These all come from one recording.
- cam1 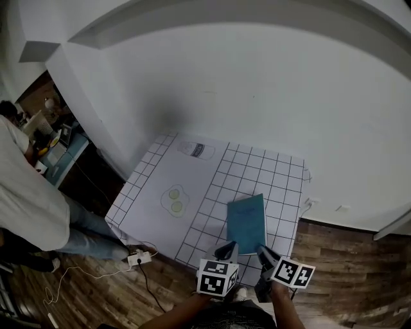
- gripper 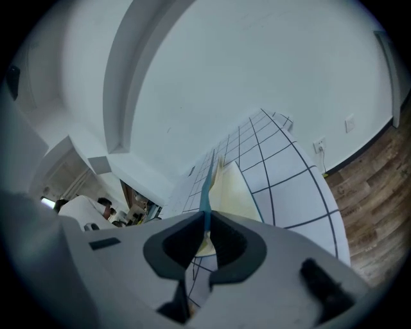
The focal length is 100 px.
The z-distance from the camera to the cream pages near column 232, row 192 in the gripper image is 7.8 inches.
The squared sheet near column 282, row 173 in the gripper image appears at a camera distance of 5.4 inches.
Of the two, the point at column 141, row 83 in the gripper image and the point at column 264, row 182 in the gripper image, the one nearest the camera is the point at column 264, row 182 in the gripper image.
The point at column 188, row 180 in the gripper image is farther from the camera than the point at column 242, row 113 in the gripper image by 5.5 inches.
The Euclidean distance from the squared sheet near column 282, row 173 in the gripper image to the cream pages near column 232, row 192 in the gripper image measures 4.2 inches.
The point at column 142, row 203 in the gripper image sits 67.6 inches from the camera.
